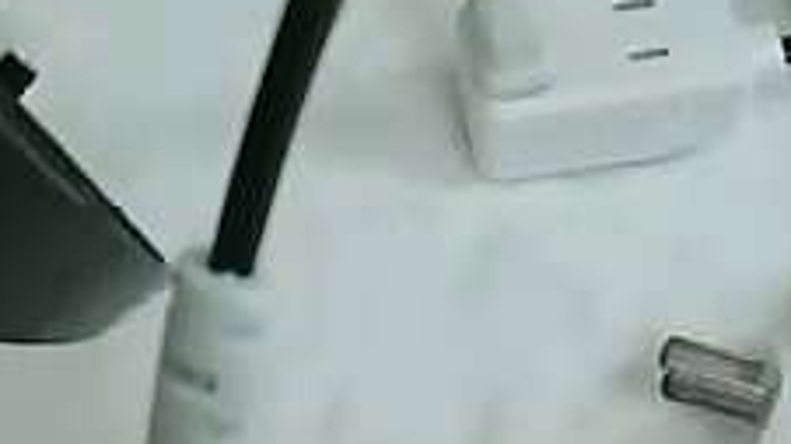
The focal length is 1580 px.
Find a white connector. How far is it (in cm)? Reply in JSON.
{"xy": [589, 71], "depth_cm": 28.9}
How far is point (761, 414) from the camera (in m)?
0.257
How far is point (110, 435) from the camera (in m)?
0.272
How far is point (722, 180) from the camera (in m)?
0.296
